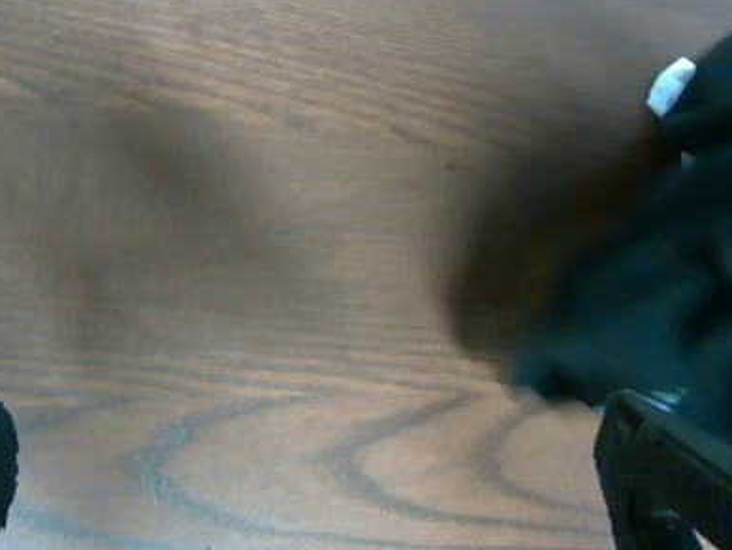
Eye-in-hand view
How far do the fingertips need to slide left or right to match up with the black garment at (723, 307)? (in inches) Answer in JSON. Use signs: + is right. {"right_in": 8.2}
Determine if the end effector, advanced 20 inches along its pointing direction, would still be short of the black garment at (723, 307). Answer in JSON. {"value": false}
